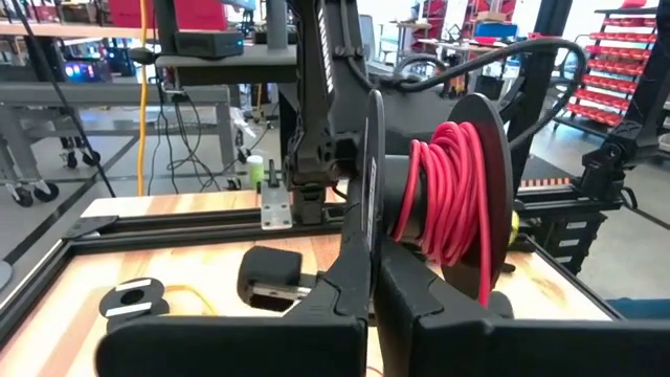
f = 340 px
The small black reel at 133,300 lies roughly thirty-nine centimetres from the fingertips.
